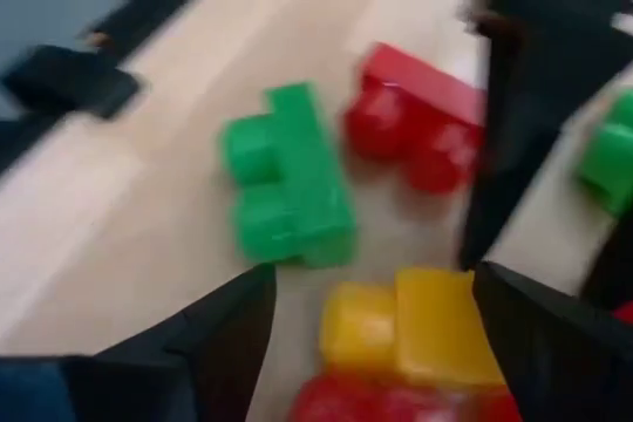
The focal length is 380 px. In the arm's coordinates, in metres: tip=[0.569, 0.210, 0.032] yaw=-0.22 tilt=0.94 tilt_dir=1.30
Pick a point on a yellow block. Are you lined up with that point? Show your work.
Yellow block: pixel (399, 322)
Where the gripper would land if it went straight down: (375, 283)
Offset right in the picture ≈ 0.006 m
Offset up in the picture ≈ -0.012 m
Picture right, in the arm's axes = (cos(yaw), sin(yaw)) = (cos(-0.22), sin(-0.22)) = (0.976, -0.218)
Picture up, in the arm's axes = (-sin(yaw), cos(yaw)) = (0.218, 0.976)
Move = offset right × picture right + offset up × picture up = 0.006 × (0.976, -0.218) + (-0.012) × (0.218, 0.976) = (0.003, -0.013) m
New position = tip + move = (0.569, 0.210) + (0.003, -0.013) = (0.572, 0.197) m
Length of the move = √(0.003² + (-0.013)²) = 0.013 m
Lined up (within 0.02 m)? 0.013 < 0.02, so yes
